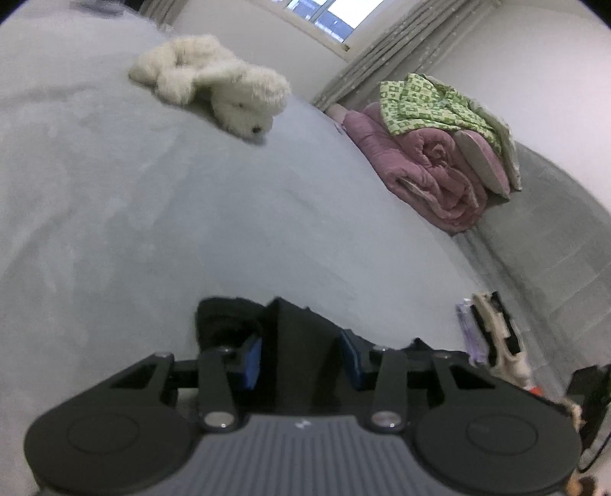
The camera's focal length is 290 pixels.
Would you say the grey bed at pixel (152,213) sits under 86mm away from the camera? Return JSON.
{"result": false}
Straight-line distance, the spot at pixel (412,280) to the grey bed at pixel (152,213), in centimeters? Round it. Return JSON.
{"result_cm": 40}
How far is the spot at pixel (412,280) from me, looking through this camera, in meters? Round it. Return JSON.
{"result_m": 0.45}
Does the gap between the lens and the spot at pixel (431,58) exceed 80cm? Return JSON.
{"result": true}
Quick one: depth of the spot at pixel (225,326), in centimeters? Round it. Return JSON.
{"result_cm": 16}
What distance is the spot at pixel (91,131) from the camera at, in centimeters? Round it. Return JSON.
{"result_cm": 19}
